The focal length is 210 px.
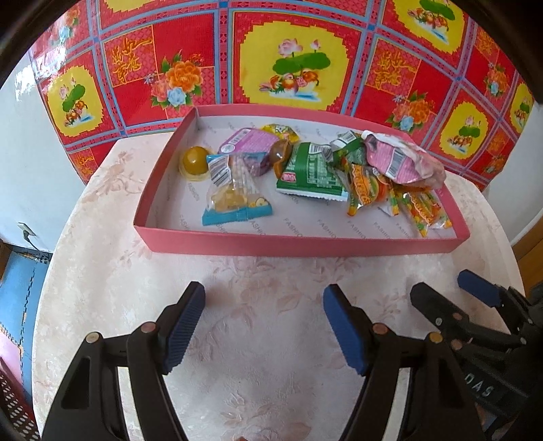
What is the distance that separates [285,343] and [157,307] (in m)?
0.080

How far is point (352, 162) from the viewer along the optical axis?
0.558 ft

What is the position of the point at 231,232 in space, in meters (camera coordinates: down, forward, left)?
(0.001, 0.145, 0.022)

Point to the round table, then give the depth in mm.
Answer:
(111, 271), 120 mm

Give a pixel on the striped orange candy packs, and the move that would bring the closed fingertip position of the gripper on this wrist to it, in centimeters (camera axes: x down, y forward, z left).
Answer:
[421,207], offset (-5.6, 1.7, -14.3)

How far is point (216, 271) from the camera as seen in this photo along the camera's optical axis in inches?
5.10

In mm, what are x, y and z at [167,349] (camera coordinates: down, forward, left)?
(44, 62, 36)

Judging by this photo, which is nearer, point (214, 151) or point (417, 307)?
point (417, 307)

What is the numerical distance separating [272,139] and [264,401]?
204 mm

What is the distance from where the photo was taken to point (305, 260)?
13.7cm

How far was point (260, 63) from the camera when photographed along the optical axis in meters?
0.163

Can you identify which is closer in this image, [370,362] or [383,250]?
[370,362]

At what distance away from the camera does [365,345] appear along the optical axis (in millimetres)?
63

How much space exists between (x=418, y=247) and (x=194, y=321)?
0.165 metres

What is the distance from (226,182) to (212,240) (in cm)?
4.8

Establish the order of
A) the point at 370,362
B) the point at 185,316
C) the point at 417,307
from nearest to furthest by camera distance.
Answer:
the point at 370,362 < the point at 185,316 < the point at 417,307

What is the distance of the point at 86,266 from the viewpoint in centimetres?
11.8

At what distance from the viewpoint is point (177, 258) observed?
0.131 metres

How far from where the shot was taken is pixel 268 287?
12.6 cm
